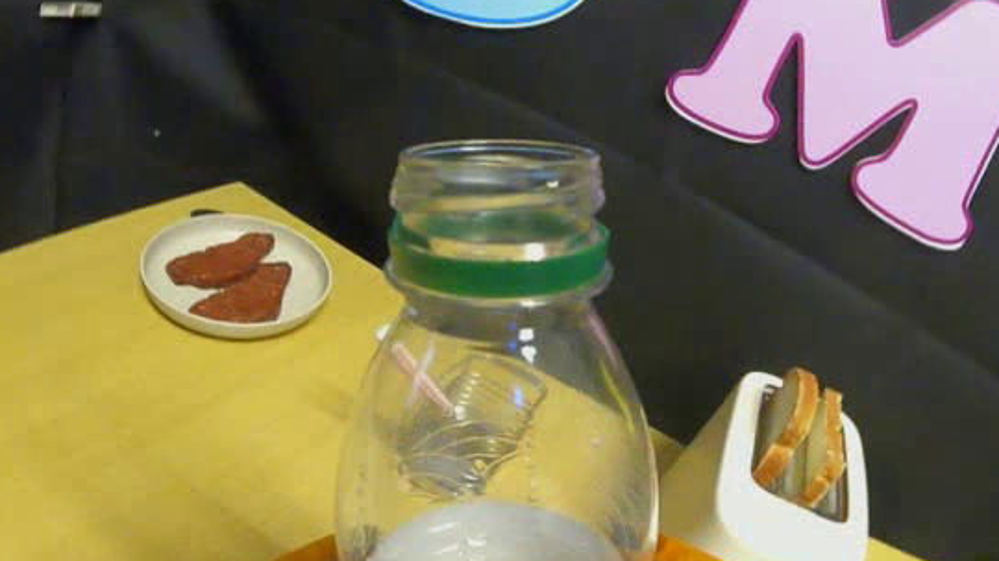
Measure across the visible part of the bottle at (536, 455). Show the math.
Physical size ≈ 5.3 cm
Endpoints: (343, 455), (652, 455)
Size in pixels = 652 - 343 = 309 px
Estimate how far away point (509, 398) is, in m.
0.089
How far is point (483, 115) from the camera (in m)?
0.606
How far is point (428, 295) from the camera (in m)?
0.088
